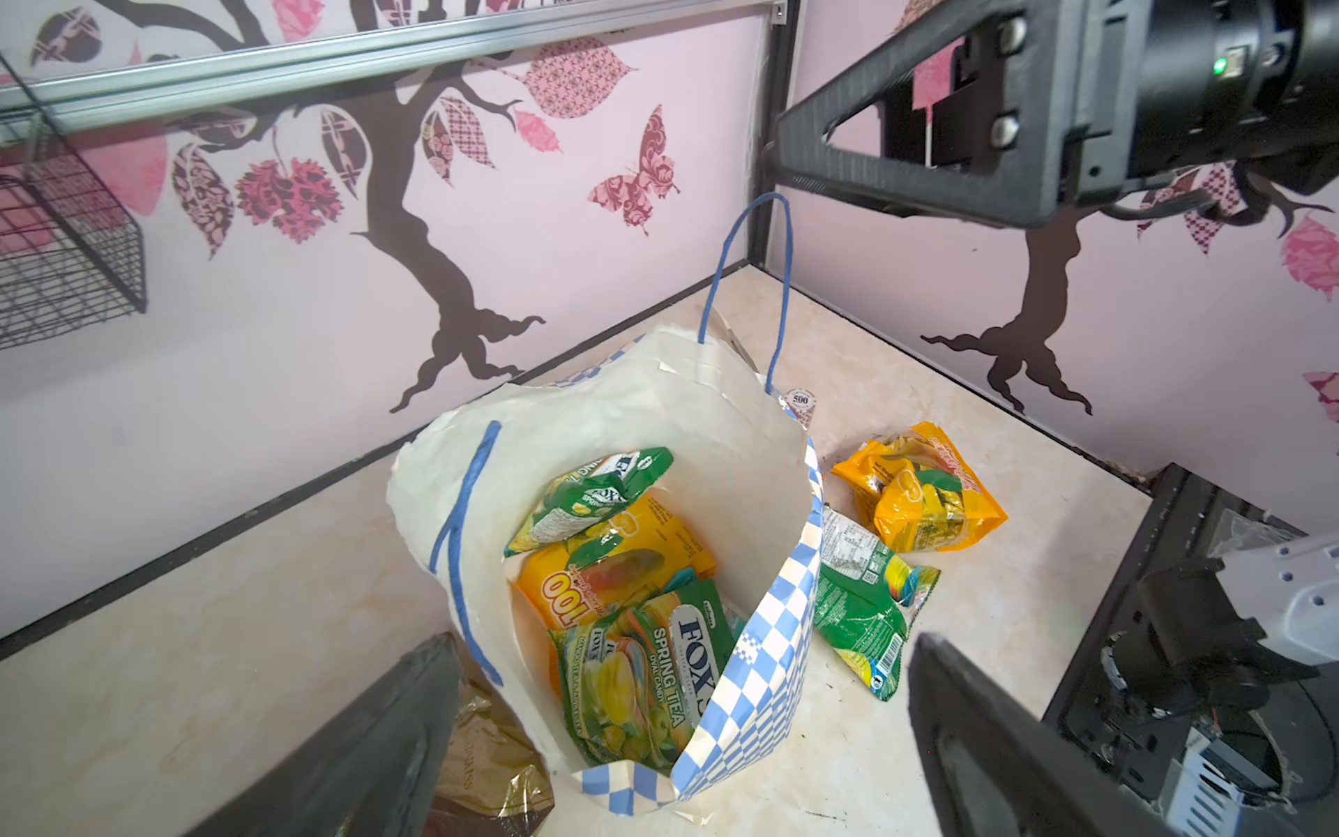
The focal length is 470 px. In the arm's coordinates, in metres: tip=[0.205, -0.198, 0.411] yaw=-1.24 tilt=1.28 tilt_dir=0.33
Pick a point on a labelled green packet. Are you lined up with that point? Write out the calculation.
Labelled green packet: pixel (593, 492)
Where the gripper would land if lowered vertically: (681, 799)
Gap right in the image ≈ -0.076 m
Gap up in the image ≈ 0.215 m
Image right, in the arm's axes = (cos(yaw), sin(yaw)) = (cos(-1.24), sin(-1.24)) = (0.325, -0.946)
Image up, in the arm's axes = (-sin(yaw), cos(yaw)) = (0.946, 0.325)
Move = gap right × image right + gap up × image up = -0.076 × (0.325, -0.946) + 0.215 × (0.946, 0.325) = (0.179, 0.142) m
Goal = tip + move = (0.205, -0.198) + (0.179, 0.142) = (0.384, -0.056) m
Distance to move = √(0.179² + 0.142²) = 0.228 m
Lined up (within 0.02 m)? 0.228 ≥ 0.02, so no
